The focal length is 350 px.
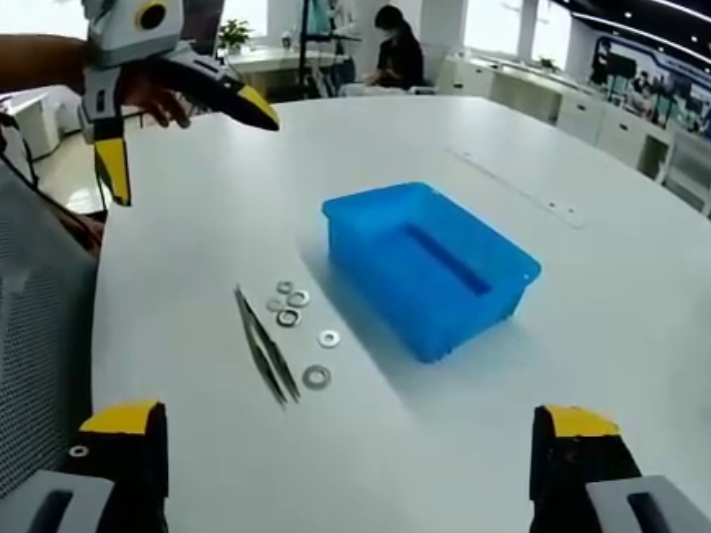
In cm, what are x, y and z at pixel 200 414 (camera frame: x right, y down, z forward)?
(-10.1, 9.8, 19.6)

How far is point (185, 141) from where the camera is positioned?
1.958 feet

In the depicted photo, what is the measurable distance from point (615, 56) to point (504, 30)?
1850 mm

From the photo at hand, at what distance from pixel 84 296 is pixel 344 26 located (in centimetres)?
266.1

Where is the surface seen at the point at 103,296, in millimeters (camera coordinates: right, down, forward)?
(-239, 31, 266)

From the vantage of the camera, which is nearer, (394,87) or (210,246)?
(210,246)

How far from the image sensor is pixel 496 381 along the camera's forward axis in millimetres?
230

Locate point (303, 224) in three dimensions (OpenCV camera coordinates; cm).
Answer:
(-5.8, -4.6, 37.6)

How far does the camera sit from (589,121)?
1.90 metres

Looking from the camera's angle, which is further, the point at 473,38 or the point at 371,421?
the point at 473,38

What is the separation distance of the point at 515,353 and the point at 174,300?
0.29 m

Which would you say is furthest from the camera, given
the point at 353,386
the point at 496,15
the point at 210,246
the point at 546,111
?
the point at 496,15

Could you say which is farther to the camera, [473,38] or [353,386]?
[473,38]

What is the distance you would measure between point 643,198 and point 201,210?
836mm

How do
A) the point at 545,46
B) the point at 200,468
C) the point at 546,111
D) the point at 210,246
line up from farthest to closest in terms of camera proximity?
the point at 545,46 > the point at 546,111 > the point at 210,246 > the point at 200,468

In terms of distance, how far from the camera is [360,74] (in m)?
2.60

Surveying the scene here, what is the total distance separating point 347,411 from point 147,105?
0.32 metres

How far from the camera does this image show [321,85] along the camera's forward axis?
91.84 inches

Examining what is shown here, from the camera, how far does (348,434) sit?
197mm

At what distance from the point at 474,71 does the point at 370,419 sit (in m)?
3.58

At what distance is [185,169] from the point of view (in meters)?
0.49

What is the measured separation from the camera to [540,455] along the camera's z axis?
83mm

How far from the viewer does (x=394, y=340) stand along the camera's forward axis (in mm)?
259
